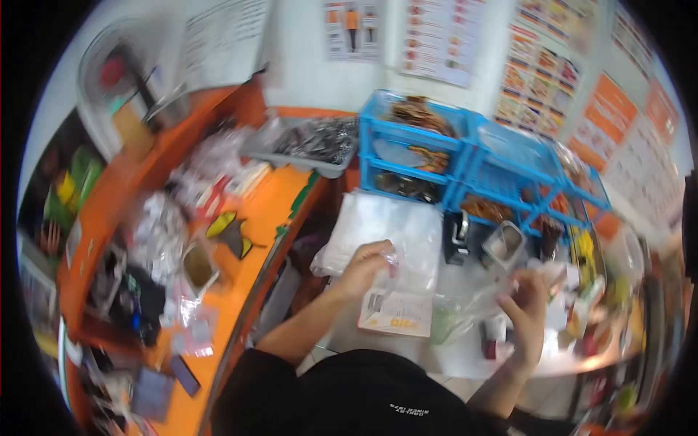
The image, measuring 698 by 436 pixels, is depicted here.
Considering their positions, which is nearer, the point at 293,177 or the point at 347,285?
the point at 347,285

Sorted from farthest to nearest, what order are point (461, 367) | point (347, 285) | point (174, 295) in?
1. point (174, 295)
2. point (461, 367)
3. point (347, 285)

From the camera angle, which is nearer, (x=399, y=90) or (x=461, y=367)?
(x=461, y=367)

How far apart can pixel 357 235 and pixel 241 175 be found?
20.79 inches

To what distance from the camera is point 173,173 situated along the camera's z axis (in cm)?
60.4

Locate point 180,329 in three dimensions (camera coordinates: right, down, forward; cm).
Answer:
(-63.2, 35.9, 53.0)

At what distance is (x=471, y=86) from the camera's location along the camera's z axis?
0.50 metres

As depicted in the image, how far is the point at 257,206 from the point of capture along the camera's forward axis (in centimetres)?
78.5

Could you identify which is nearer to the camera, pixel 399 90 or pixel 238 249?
pixel 399 90

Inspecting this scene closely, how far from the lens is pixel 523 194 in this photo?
646mm

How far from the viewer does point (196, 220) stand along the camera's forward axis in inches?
26.69

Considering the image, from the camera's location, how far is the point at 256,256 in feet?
2.23

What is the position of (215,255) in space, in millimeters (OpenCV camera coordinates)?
(-517, 103, 670)

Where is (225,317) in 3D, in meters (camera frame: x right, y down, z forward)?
(-0.418, 0.280, 0.560)

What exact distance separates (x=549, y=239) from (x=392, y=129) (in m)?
0.71

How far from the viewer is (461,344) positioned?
1.722 feet

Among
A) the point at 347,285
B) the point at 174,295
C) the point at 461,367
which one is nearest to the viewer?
the point at 347,285

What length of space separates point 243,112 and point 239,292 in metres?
0.89

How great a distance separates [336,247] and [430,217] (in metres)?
0.30

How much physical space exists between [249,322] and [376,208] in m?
0.56

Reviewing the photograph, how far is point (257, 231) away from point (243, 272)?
0.15 m

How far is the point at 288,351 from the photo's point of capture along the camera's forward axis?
1.063 ft

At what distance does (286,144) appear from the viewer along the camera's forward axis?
0.89 meters
